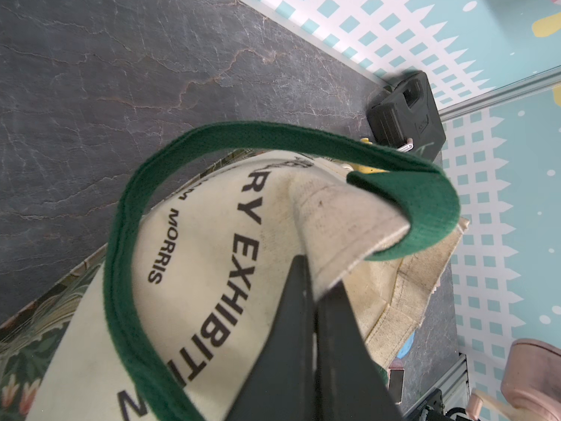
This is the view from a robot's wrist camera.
estimated depth of the surface at (173, 300) - 109mm
the surface at (277, 249) depth (from camera) - 102mm
the surface at (209, 50) depth estimate - 321mm
direct distance the surface at (209, 50)–the surface at (491, 104) - 775mm
farthest of the surface at (348, 320) and the surface at (521, 217) - the surface at (521, 217)
true distance the surface at (348, 320) to the surface at (501, 88) - 880mm
